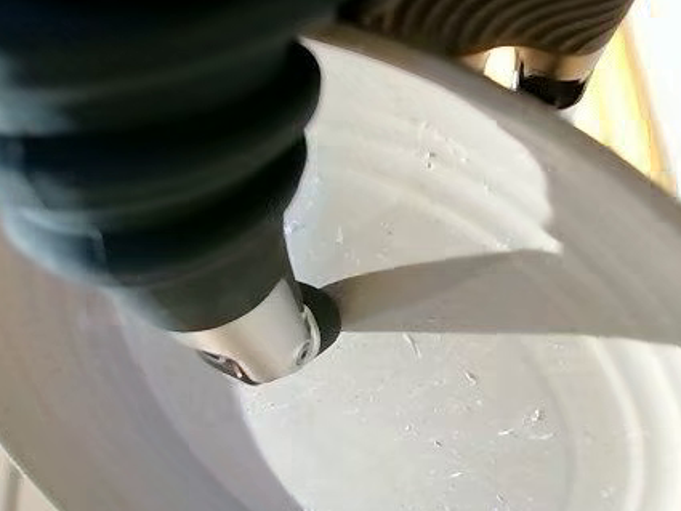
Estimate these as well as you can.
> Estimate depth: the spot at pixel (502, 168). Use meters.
0.077 m
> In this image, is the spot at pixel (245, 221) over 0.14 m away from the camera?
No
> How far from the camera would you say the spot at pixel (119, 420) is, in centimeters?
18.0 cm
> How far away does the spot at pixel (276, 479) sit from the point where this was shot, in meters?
0.180 m
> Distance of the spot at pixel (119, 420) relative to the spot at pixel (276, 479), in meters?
0.060 m
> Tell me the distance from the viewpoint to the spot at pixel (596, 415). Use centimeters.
10.5 cm
